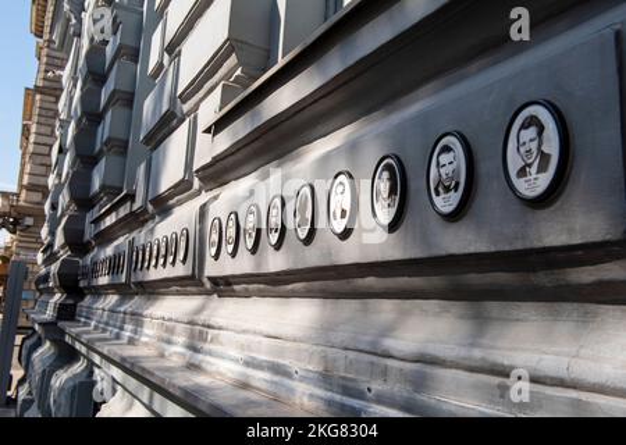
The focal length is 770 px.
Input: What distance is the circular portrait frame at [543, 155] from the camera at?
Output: About 123.8 cm
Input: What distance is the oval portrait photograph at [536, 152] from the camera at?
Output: About 125.0 cm
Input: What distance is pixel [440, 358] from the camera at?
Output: About 142.1 cm
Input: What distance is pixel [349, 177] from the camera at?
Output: About 176.4 cm
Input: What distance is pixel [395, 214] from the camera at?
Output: About 156.7 cm
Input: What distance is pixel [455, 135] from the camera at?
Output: About 141.9 cm
